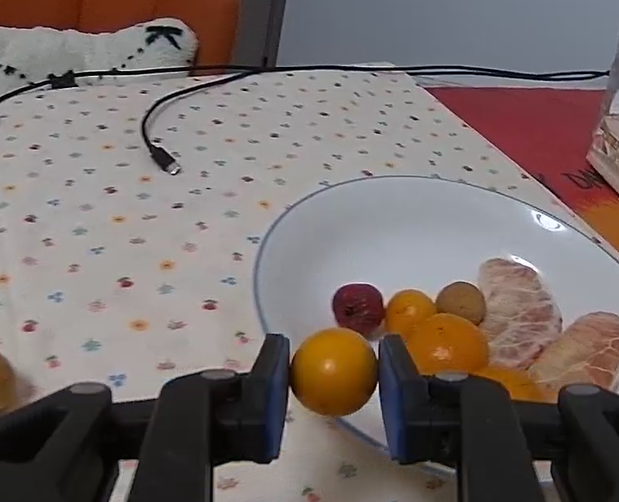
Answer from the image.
In this image, which is closer: the point at column 266, row 59 or the point at column 156, row 121? Use a full sentence.
From the camera's viewpoint, the closer of the point at column 266, row 59 and the point at column 156, row 121 is the point at column 156, row 121.

Estimate depth: the point at column 87, row 121. (in centimetres) Use a full sentence.
The z-distance from the camera to the point at column 87, row 121 is 42.9 cm.

Which has the lower depth value, the point at column 233, row 347 or the point at column 314, row 19? Use a full sentence.
Of the point at column 314, row 19 and the point at column 233, row 347, the one nearer the lens is the point at column 233, row 347.

